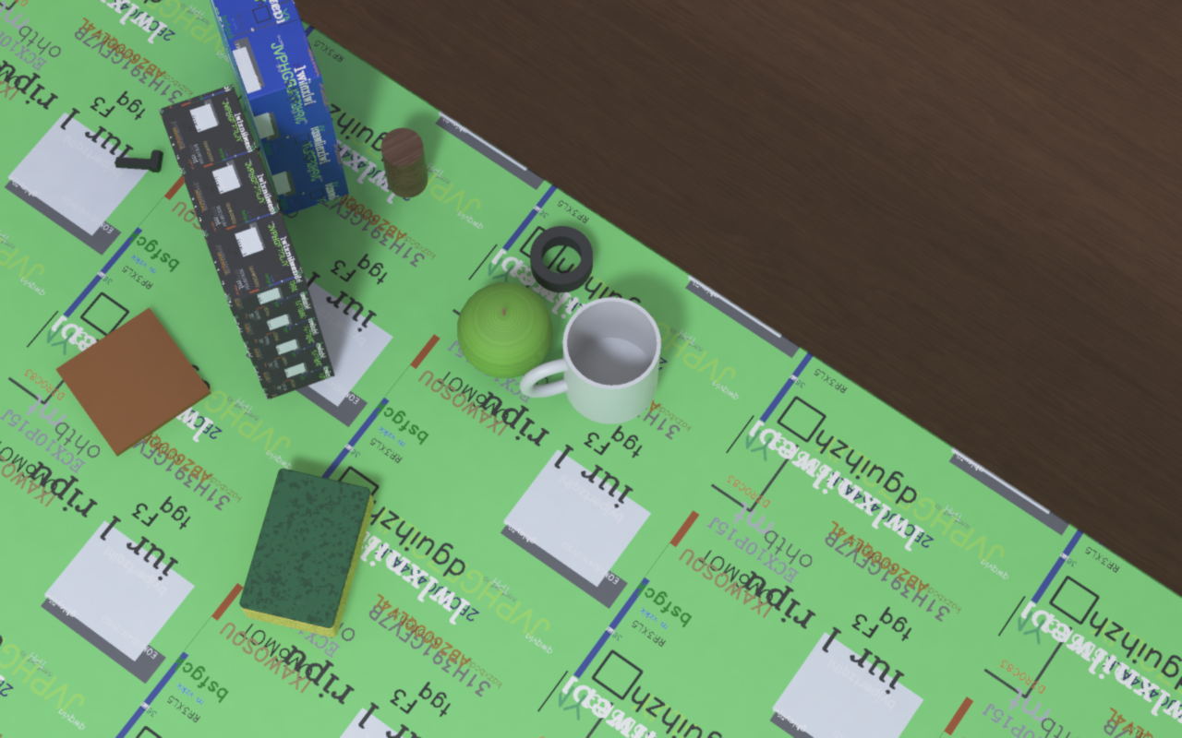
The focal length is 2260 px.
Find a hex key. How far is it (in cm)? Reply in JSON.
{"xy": [142, 163], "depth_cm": 183.0}
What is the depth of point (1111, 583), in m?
1.724
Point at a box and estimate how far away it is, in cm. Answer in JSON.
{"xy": [247, 241], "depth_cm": 159.0}
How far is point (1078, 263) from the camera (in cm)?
272.9
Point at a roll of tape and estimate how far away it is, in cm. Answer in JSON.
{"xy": [557, 240], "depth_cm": 180.5}
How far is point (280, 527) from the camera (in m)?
1.699
